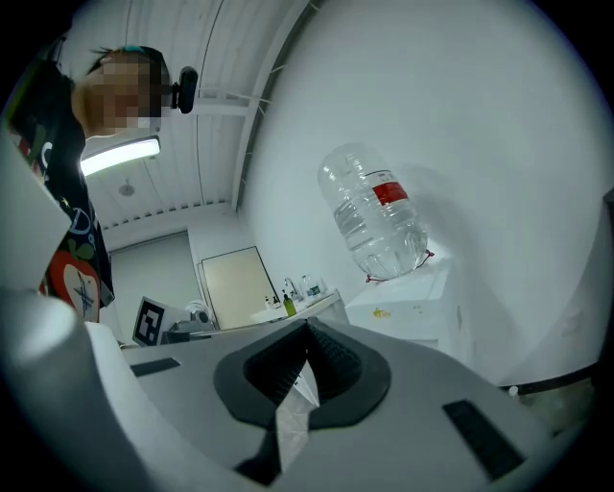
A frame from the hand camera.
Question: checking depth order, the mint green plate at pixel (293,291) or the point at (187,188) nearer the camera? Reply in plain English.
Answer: I don't see a mint green plate.

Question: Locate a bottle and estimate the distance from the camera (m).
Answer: (377,211), 0.36 metres

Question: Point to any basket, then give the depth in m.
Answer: I don't see the basket anywhere in the frame.

